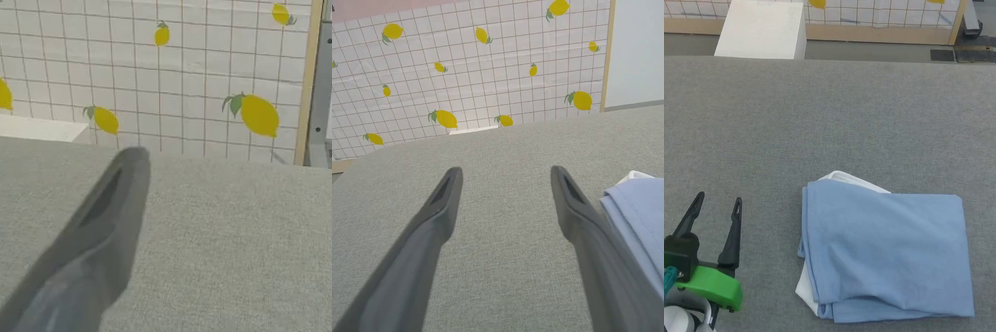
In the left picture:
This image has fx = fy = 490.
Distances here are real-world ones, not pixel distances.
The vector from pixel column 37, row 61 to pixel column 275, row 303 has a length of 87cm.
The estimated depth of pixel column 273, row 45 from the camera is 91cm.
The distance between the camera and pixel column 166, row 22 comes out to 94cm.
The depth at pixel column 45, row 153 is 52cm.
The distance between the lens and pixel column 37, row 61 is 105cm.
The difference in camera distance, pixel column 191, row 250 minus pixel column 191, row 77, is -61cm.
